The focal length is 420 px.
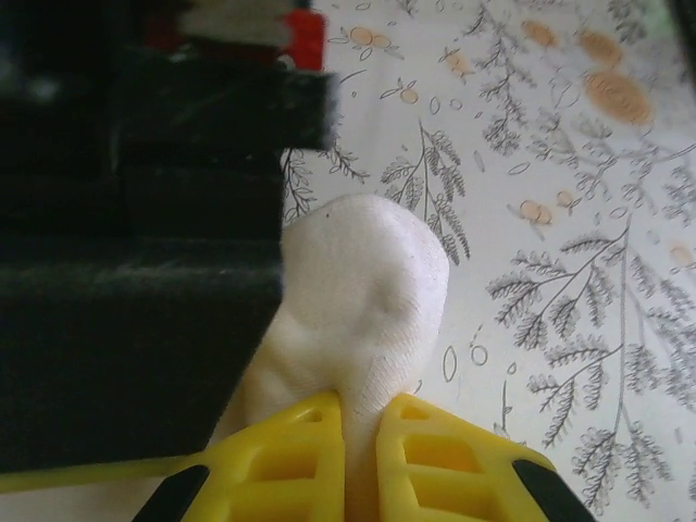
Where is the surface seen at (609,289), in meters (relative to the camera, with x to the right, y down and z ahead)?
(0.100, 0.011, 0.162)

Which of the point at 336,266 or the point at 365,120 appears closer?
the point at 336,266

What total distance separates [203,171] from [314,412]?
0.052m

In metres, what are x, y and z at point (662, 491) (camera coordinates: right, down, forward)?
(0.097, 0.071, 0.130)

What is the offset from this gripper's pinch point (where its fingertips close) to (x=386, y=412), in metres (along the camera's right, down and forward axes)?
(0.005, -0.005, -0.013)

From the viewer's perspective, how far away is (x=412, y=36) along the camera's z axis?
212mm

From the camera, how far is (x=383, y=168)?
0.168 meters

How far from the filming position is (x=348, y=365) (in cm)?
8.7

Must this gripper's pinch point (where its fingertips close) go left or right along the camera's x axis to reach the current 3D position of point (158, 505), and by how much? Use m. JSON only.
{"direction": "left", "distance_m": 0.028}

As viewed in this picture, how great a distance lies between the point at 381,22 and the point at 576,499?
0.219 metres

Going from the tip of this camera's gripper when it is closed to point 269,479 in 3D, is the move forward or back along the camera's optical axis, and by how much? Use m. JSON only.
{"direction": "back", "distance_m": 0.021}

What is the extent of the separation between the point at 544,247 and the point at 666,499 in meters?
0.089

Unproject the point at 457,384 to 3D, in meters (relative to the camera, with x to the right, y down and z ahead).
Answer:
(0.033, 0.039, 0.133)

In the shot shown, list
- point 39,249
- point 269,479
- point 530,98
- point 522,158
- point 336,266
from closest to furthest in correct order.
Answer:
point 39,249 → point 269,479 → point 336,266 → point 522,158 → point 530,98

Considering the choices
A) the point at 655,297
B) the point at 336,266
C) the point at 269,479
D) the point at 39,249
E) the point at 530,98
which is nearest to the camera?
the point at 39,249

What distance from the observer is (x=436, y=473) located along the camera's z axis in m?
0.061

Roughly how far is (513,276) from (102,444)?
0.137 metres

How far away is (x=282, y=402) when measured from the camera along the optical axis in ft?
0.311

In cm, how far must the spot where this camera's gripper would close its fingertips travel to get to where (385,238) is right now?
4.0

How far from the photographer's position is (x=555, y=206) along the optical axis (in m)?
0.177

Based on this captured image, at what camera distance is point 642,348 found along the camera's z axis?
0.502 ft

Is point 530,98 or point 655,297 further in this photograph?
point 530,98

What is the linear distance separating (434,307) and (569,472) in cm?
8.0

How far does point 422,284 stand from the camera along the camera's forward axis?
0.093 meters

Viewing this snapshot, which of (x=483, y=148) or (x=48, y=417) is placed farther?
(x=483, y=148)

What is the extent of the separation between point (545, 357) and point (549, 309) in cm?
1.9

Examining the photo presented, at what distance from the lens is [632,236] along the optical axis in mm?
178
